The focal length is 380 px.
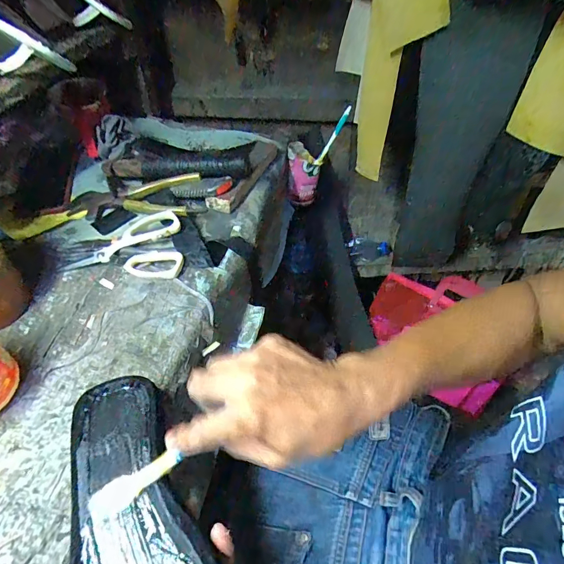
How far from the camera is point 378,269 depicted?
100.6 cm

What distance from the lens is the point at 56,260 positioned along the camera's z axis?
1.675 ft

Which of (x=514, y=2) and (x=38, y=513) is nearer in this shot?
(x=38, y=513)

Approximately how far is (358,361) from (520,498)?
14.0 cm

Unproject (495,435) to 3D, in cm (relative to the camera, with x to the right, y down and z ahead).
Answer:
(17.8, 12.8, 32.0)

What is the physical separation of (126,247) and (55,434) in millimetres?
240

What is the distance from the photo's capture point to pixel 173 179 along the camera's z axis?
0.56 metres

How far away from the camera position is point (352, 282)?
103.6 centimetres

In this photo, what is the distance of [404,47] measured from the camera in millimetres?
530

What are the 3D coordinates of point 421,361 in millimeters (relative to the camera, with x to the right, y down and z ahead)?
(113, 64, 312)

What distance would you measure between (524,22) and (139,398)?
2.043ft

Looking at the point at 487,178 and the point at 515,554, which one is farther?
the point at 487,178

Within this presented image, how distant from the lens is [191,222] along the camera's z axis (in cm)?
55.6

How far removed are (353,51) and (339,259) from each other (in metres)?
0.48

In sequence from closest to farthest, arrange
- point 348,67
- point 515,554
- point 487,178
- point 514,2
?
point 515,554
point 514,2
point 487,178
point 348,67

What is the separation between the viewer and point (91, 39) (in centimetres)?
59.5

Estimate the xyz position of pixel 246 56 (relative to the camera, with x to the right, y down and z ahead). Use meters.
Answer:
(-0.069, -0.436, 0.745)

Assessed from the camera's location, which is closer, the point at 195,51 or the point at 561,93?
the point at 561,93

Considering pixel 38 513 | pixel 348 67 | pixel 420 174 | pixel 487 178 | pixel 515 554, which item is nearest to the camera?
pixel 515 554

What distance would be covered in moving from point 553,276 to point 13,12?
0.72 m

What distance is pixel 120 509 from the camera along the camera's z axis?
292 millimetres

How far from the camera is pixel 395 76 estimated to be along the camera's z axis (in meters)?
0.60

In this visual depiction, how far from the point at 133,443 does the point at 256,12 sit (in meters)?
0.63
